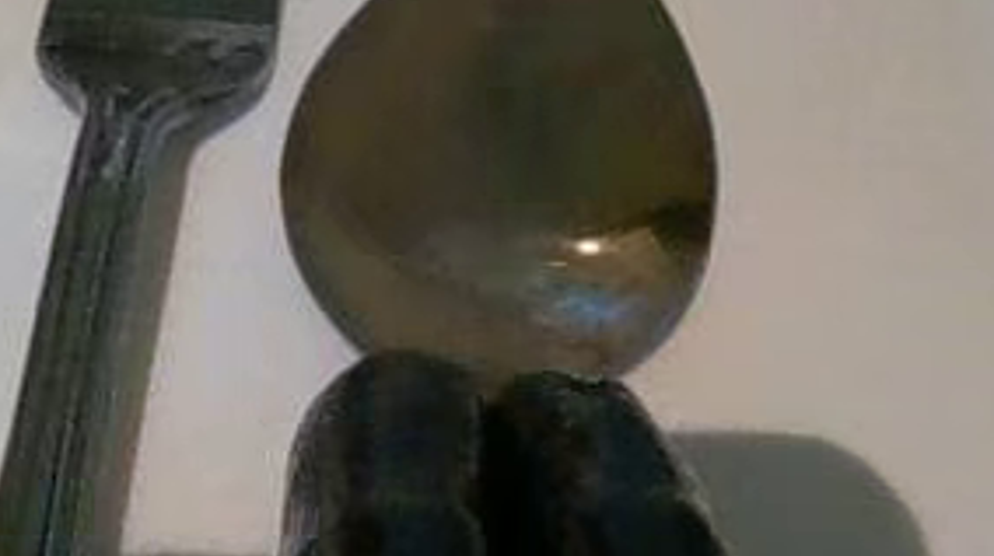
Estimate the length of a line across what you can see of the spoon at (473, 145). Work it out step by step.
Real size ≈ 4.2 cm
Opposite edges: (285, 145), (715, 145)
Size in the image = 715 − 285 = 430 px
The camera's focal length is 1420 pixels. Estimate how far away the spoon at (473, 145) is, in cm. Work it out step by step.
Depth = focal length × real size ÷ size in the image = 1420 × 4.2 ÷ 430 = 13.9 cm
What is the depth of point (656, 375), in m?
0.13
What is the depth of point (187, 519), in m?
0.11
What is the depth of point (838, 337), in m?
0.13
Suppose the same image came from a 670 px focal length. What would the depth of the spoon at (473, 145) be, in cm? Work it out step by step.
Depth = focal length × real size ÷ size in the image = 670 × 4.2 ÷ 430 = 6.5 cm
